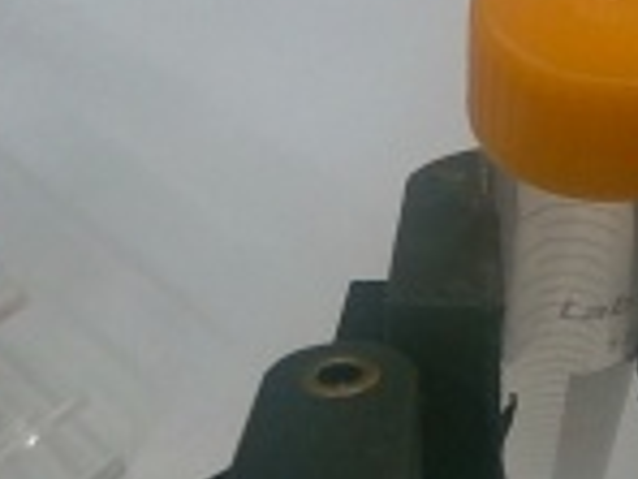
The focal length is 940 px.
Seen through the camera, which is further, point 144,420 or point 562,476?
point 144,420

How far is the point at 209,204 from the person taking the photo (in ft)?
1.00

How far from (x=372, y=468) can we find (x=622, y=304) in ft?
0.11

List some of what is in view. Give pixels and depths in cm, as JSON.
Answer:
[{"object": "orange cap", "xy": [609, 58], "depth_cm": 6.2}]

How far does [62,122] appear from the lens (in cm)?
34.0

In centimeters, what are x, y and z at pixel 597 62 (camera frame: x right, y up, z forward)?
(1.9, 1.2, 6.2)

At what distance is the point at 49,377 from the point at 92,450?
29mm

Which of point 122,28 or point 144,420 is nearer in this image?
point 144,420

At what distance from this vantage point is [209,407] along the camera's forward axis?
25.5cm

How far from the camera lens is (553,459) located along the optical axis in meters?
0.10

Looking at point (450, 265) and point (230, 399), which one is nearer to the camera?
point (450, 265)

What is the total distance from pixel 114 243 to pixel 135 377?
0.05m

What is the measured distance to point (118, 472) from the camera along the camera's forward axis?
245mm

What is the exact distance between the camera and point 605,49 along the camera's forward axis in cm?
6.2

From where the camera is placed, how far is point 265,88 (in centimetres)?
34.1

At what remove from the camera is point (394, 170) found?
30.6cm

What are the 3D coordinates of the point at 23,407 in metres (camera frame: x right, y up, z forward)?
(-0.074, -0.044, 0.262)
